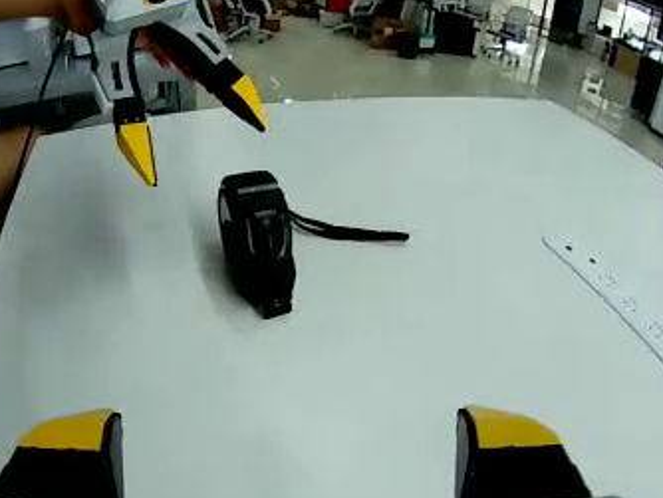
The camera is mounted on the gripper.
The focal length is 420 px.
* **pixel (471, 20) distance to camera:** 463.2 centimetres.
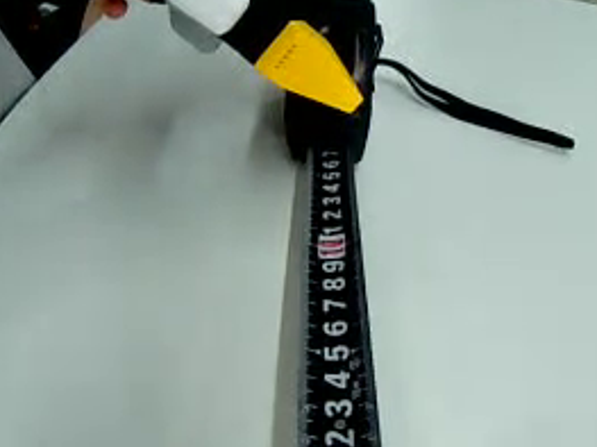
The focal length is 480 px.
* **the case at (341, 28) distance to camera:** 21.8 centimetres.
